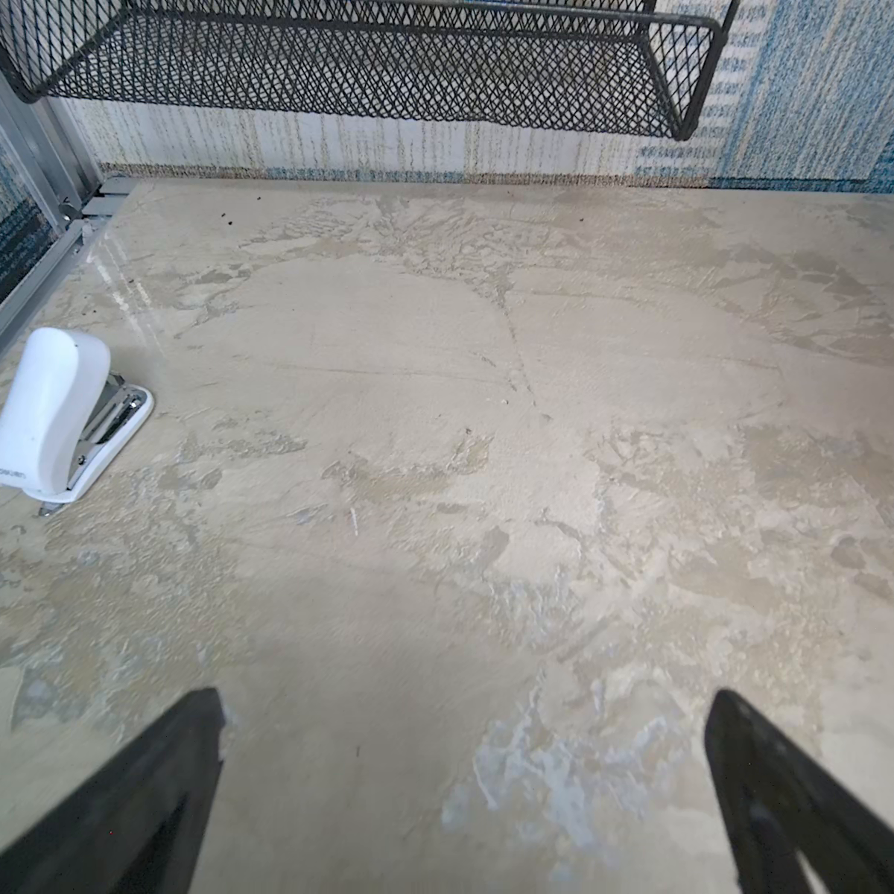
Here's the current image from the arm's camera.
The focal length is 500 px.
Quick one: lateral offset from the jaws to the white stapler? (Unit: cm)
Answer: Left: 15.3 cm
How far does the camera sit from the white stapler? (Unit: cm)
Answer: 18.5 cm
